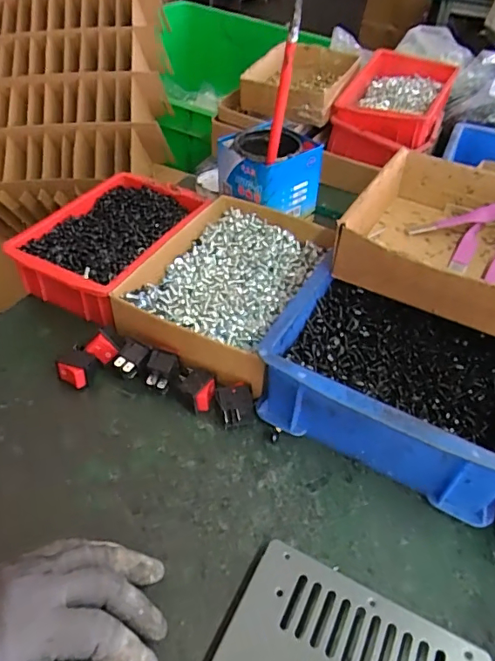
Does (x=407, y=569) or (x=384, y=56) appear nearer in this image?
(x=407, y=569)

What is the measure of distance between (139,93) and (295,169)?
37.4 cm

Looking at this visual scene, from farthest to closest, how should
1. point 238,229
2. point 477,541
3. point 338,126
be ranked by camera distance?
point 338,126, point 238,229, point 477,541

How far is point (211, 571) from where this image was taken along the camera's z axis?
0.334 meters

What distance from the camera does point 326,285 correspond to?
445 millimetres

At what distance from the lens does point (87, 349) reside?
1.435 ft

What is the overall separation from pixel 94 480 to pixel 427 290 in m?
0.301

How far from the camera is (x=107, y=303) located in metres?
0.449

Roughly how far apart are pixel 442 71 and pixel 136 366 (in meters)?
0.658

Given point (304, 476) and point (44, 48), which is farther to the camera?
point (44, 48)

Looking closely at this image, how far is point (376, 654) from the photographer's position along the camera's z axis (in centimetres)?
29.2

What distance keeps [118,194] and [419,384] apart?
0.392m

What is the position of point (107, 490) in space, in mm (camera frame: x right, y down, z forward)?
(-106, 121, 368)

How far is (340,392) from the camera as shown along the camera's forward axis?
0.343 metres

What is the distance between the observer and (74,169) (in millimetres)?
772

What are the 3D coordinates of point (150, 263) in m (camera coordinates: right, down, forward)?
(-0.096, -0.066, 0.481)

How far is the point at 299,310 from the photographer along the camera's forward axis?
402mm

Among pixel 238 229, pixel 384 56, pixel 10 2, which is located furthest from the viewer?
pixel 10 2

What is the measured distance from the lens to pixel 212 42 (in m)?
1.323

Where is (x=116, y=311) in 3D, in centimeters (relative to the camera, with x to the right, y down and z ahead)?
(-12.0, -1.7, 44.8)

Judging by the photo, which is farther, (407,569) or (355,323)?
(355,323)

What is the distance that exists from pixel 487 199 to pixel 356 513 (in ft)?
1.096

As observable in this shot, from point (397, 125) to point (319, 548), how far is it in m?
0.546
